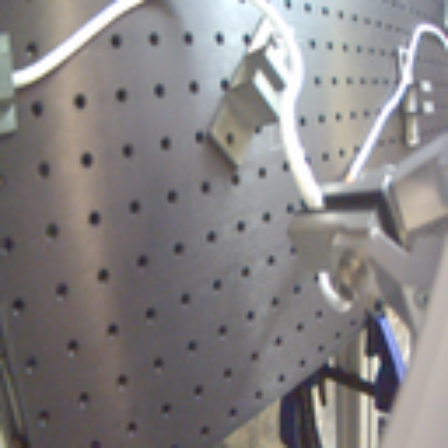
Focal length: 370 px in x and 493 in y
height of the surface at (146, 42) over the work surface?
It's 0.0 cm up.

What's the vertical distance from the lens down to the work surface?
It's 19.7 cm up.

